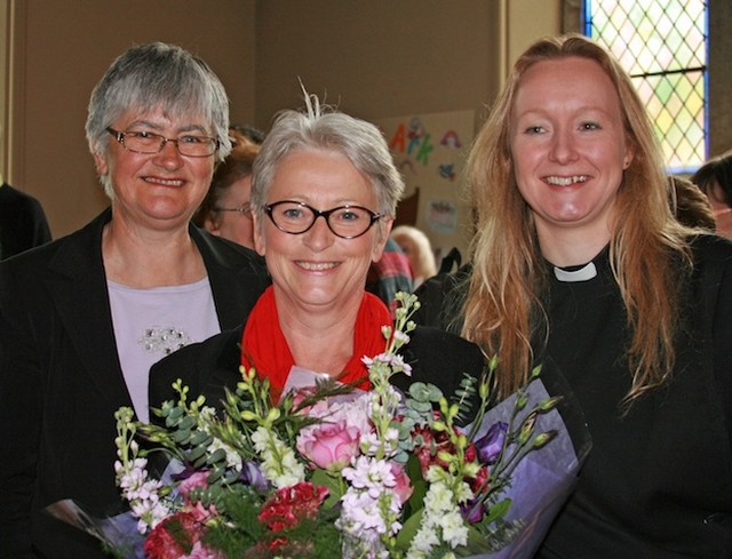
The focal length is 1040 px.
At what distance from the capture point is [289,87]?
30.7 feet

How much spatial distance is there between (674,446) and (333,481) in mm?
847

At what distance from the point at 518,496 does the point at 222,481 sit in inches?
16.3

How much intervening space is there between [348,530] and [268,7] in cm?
869

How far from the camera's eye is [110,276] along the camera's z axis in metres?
2.60

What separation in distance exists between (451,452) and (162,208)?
4.37 feet

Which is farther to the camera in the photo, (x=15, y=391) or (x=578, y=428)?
(x=15, y=391)

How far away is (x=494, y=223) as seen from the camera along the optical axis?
2500 mm

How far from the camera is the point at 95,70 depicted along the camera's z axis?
792 centimetres

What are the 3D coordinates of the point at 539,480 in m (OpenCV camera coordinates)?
(0.24, 0.28, 1.43)

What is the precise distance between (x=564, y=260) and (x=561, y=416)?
847 mm

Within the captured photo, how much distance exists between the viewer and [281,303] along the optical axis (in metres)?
2.28

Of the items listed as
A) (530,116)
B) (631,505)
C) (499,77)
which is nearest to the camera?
(631,505)

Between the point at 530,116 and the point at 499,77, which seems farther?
the point at 499,77

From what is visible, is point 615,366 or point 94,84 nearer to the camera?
point 615,366

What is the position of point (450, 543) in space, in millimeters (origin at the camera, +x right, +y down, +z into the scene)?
(112, 351, 1376)

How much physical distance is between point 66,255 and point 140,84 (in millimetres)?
455

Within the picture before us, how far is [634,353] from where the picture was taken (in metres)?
2.11

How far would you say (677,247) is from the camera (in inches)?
85.4

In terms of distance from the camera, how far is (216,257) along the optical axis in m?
2.77

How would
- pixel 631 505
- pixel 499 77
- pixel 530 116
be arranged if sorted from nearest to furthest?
pixel 631 505, pixel 530 116, pixel 499 77

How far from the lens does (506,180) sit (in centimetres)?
252

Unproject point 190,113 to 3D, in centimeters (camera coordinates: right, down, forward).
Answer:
(-43, -41, 256)
